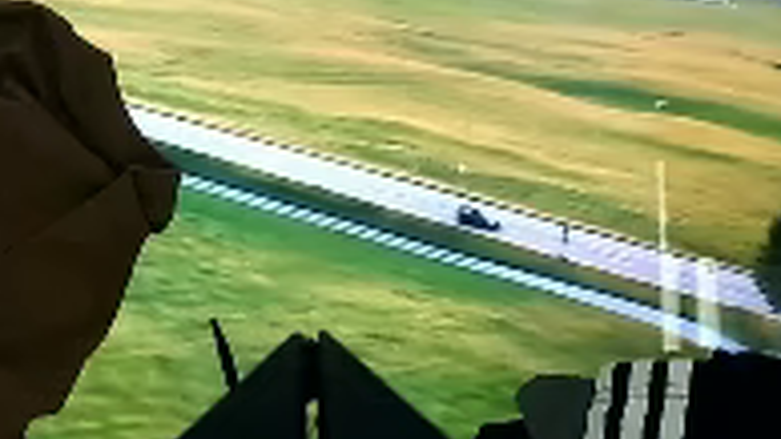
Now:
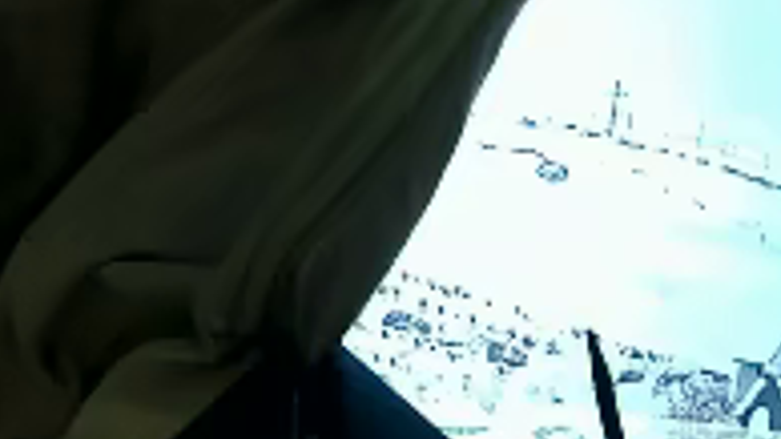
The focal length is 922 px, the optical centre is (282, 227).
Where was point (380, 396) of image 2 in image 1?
on the gripper
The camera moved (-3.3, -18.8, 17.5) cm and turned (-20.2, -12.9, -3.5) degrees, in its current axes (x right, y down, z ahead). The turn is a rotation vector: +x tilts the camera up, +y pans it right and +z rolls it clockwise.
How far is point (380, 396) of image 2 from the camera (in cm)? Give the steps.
Same point in image 1: it moves with the camera, so can't triangulate
Depth ≈ 13.4 cm
